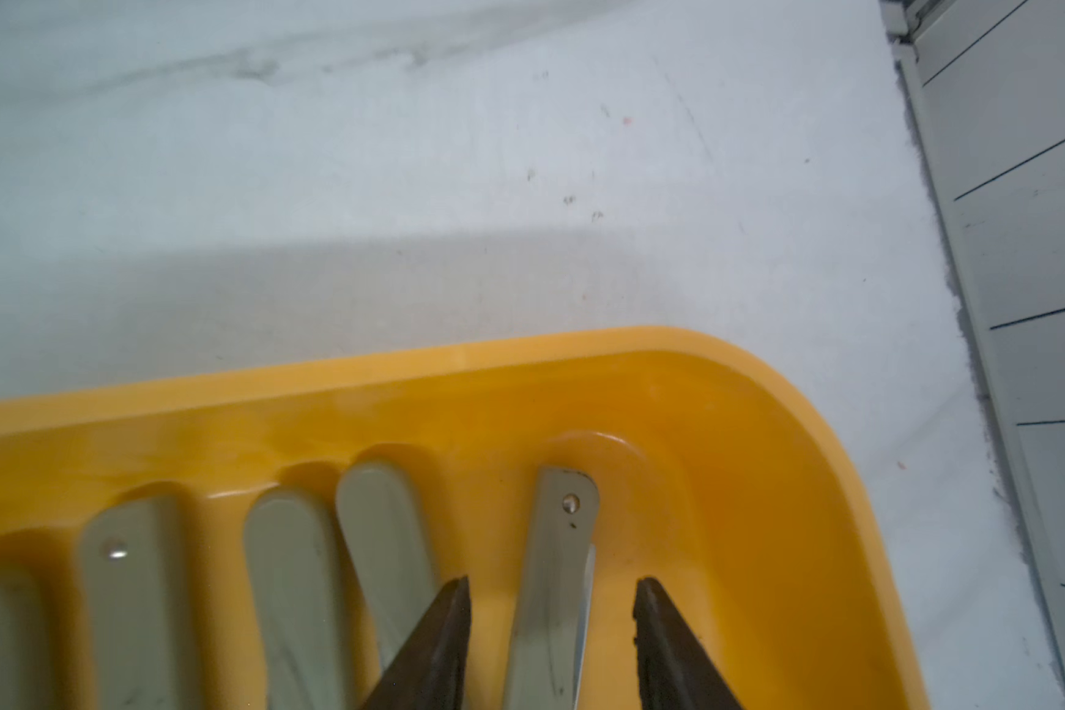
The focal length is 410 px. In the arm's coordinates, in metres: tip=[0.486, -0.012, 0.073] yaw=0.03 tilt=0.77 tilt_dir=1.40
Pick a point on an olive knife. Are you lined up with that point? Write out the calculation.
Olive knife: pixel (563, 508)
Where the gripper would land, going straight down: (535, 577)
Offset right in the picture ≈ 0.009 m
Offset up in the picture ≈ 0.019 m
Picture right, in the arm's axes = (cos(yaw), sin(yaw)) = (cos(0.03), sin(0.03)) = (1.000, 0.030)
Picture up, in the arm's axes = (-sin(yaw), cos(yaw)) = (-0.030, 1.000)
Move = offset right * picture right + offset up * picture up = 0.009 * (1.000, 0.030) + 0.019 * (-0.030, 1.000) = (0.008, 0.019) m
New position = tip + move = (0.486, -0.012) + (0.008, 0.019) = (0.494, 0.007) m
Distance to move = sqrt(0.008^2 + 0.019^2) = 0.021 m
Lined up (within 0.02 m)? 0.021 >= 0.02, so no
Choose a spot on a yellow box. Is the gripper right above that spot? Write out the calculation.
Yellow box: pixel (744, 382)
Where the gripper would land, going straight down: (535, 577)
Offset right in the picture ≈ 0.040 m
Offset up in the picture ≈ 0.046 m
Picture right, in the arm's axes = (cos(yaw), sin(yaw)) = (cos(0.03), sin(0.03)) = (1.000, 0.030)
Picture up, in the arm's axes = (-sin(yaw), cos(yaw)) = (-0.030, 1.000)
Move = offset right * picture right + offset up * picture up = 0.040 * (1.000, 0.030) + 0.046 * (-0.030, 1.000) = (0.039, 0.047) m
New position = tip + move = (0.486, -0.012) + (0.039, 0.047) = (0.525, 0.035) m
Distance to move = sqrt(0.039^2 + 0.047^2) = 0.061 m
Lined up (within 0.02 m)? 0.061 >= 0.02, so no
